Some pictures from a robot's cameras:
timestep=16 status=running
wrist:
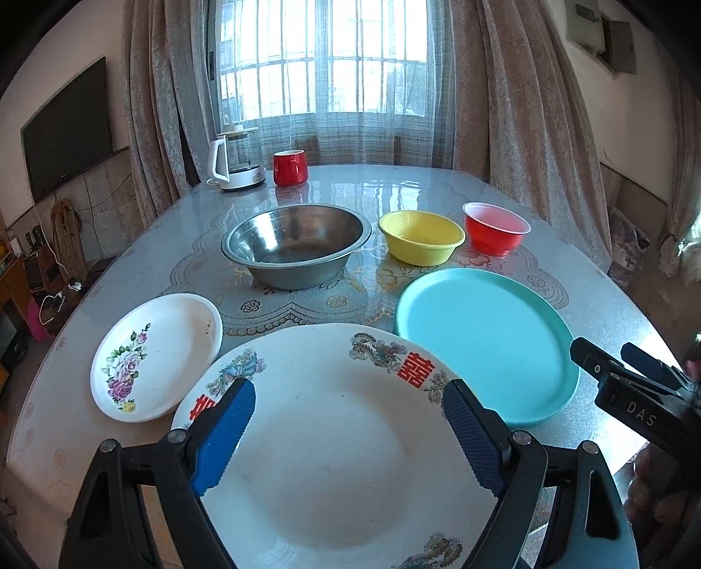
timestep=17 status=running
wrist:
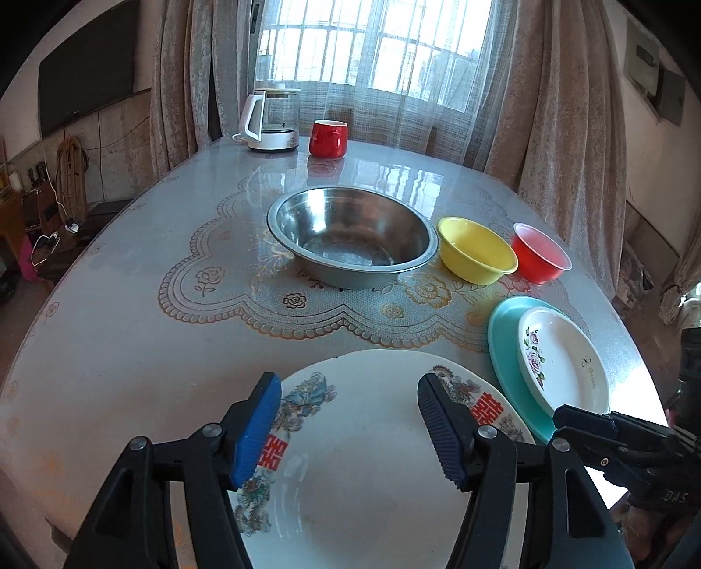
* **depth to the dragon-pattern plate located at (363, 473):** 5.7in
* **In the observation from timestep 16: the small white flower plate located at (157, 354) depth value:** 8.4in
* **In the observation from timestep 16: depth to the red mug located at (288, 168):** 23.0in
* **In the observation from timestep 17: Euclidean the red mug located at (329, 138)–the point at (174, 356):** 21.3in
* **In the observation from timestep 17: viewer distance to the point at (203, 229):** 12.1in
